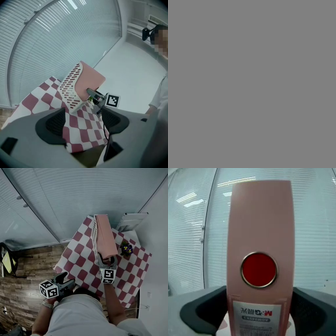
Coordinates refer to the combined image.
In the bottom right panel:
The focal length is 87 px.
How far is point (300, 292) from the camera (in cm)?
6.6
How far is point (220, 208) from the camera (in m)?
0.65
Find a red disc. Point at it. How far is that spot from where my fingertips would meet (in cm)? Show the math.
Where the fingertips would meet: pixel (253, 286), depth ≈ 10.7 cm
Red disc: pixel (259, 270), depth ≈ 6.4 cm
Ahead = object depth - fingertip depth = 6.4 - 10.7 = -4.3 cm
Right of the fingertips ≈ 0.7 cm
Down from the fingertips ≈ -3.4 cm
Straight-line distance = √(ahead² + right² + down²) = √((-4.3)² + 0.7² + (-3.4)²) = 5.5 cm
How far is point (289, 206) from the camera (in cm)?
6.6
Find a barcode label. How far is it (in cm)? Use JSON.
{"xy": [257, 321], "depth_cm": 6.4}
